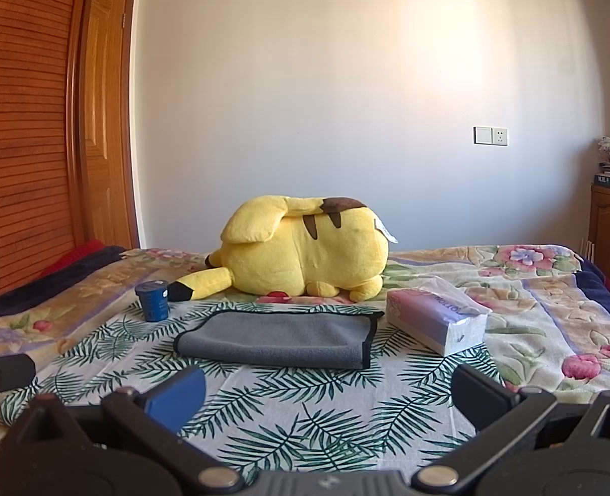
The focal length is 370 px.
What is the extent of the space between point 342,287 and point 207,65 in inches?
61.52

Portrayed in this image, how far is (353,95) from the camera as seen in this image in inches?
65.90

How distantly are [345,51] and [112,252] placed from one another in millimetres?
1371

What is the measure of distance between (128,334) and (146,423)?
1.999 feet

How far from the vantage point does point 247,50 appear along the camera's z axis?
1.722 m

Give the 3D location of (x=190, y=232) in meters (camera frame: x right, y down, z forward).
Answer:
(-0.638, -0.095, 2.018)

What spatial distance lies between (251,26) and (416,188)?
1194 millimetres

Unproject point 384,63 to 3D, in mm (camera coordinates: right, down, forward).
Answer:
(365, -891, 1609)

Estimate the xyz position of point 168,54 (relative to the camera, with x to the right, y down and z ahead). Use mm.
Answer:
(-778, -1100, 1803)

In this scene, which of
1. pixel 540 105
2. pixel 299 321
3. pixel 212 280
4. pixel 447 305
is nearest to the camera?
pixel 447 305

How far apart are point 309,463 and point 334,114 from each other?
1.645 m

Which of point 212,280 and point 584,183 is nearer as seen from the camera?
point 212,280

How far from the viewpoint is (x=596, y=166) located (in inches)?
56.68

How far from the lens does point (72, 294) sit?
761 mm

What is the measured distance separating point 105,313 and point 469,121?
165.4 cm

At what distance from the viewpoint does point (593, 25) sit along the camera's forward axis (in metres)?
1.259

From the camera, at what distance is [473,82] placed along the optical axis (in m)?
1.530

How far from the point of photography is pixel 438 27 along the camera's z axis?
1.505m

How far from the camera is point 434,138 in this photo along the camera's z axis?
1.636m

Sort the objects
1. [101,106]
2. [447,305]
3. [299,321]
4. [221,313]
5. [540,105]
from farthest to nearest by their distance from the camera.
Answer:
1. [101,106]
2. [540,105]
3. [221,313]
4. [299,321]
5. [447,305]

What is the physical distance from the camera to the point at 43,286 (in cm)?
76.3

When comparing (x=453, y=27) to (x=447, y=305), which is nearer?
(x=447, y=305)
